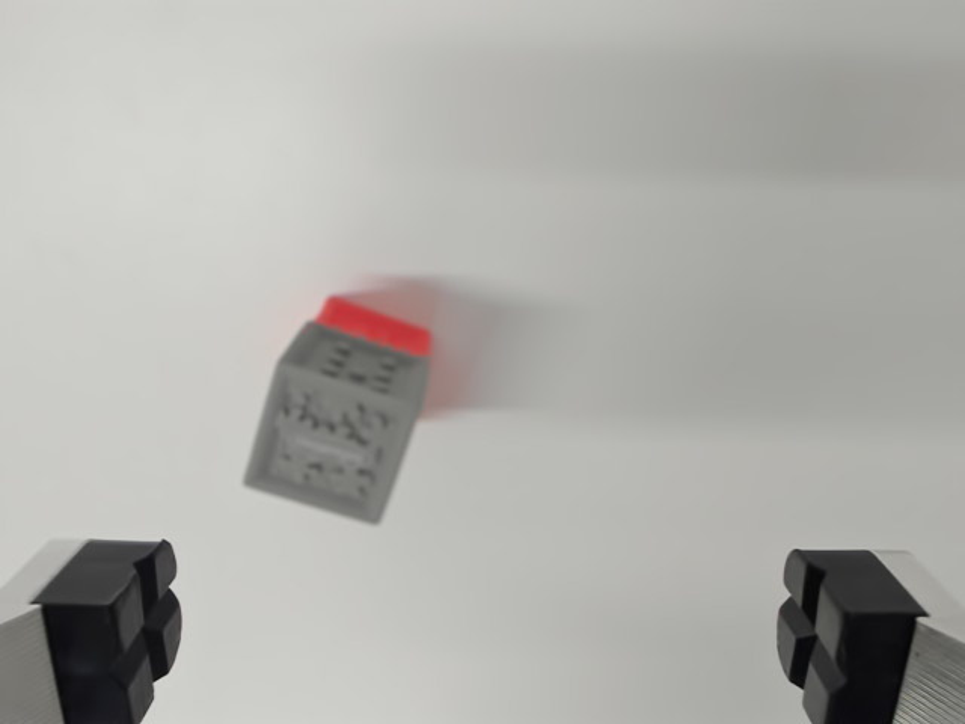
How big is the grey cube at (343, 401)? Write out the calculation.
Actual size: about 7.4 cm
Opposite edges: (312, 504), (363, 340)
Apparent size = sqrt((363 - 312)^2 + (504 - 340)^2) = 172 px
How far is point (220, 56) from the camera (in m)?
0.341
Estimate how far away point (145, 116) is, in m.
0.349
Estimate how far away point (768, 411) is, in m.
0.401
